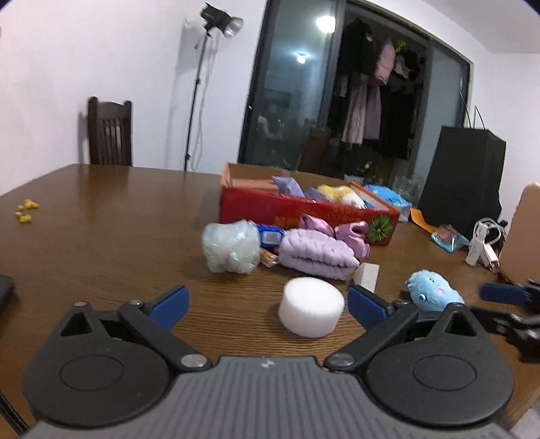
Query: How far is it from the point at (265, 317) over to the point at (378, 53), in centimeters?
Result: Around 297.8 centimeters
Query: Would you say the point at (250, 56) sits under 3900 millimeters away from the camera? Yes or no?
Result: Yes
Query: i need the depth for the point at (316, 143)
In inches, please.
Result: Around 65.3 inches
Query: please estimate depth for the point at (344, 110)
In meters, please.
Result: Around 3.068 meters
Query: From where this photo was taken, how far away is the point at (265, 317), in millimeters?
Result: Around 230 millimeters
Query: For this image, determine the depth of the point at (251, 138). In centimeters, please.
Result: Around 194.5 centimeters
